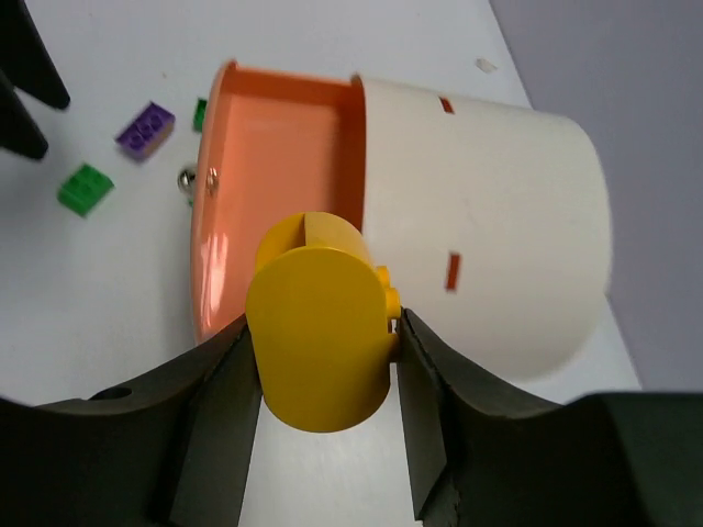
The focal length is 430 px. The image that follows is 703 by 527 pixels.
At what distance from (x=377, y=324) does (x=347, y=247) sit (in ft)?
0.078

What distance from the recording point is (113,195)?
462mm

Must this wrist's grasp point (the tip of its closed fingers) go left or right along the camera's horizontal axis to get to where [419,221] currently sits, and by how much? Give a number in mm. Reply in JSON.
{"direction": "right", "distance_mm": 44}

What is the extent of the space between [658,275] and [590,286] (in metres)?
0.295

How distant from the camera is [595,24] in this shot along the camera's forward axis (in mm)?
507

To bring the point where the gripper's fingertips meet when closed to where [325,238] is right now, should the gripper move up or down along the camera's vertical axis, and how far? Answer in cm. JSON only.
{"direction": "up", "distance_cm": 2.6}

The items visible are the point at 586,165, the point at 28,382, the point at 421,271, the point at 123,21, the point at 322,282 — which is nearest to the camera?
the point at 322,282

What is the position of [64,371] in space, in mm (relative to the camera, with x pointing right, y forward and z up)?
(-273, 403, -96)

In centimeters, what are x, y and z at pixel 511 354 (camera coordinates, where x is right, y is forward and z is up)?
(10.8, 29.0, -5.7)

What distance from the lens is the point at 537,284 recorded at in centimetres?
26.2

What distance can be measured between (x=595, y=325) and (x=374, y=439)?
0.828 ft

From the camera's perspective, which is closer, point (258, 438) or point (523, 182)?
point (523, 182)

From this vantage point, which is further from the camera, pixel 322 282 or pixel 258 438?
pixel 258 438

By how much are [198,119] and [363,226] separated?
14.20 inches

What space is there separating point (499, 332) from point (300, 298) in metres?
0.192

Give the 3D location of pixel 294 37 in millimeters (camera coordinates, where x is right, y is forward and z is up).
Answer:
(-76, 572, 311)

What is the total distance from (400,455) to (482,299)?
254 mm

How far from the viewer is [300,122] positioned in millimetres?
325

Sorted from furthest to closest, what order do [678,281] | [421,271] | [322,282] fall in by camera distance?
[678,281]
[421,271]
[322,282]

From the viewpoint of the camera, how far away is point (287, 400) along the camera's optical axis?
131 millimetres

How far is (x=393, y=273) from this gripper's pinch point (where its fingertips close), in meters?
0.097

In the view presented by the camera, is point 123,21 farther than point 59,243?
Yes

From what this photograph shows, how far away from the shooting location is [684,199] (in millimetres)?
444

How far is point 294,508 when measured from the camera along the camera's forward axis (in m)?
0.408

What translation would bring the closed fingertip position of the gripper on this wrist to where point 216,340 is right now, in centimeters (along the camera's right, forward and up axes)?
(-2.9, -3.8, -0.2)

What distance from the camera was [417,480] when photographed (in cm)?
10.4

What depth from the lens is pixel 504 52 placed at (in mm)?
644
